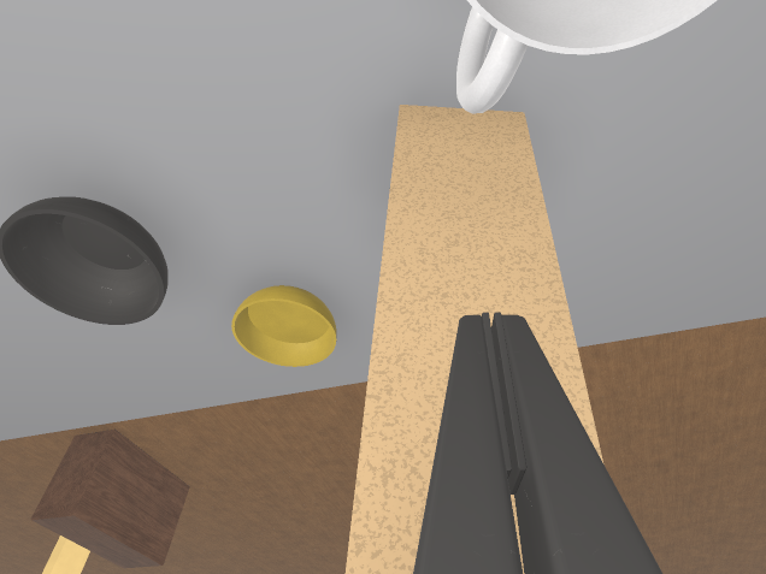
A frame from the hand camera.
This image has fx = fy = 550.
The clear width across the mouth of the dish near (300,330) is 64 millimetres.
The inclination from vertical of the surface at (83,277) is 45 deg.
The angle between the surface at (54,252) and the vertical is 47 deg.
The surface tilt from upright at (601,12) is 0 deg.
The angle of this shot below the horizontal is 45 deg.
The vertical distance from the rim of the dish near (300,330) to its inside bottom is 16 millimetres.
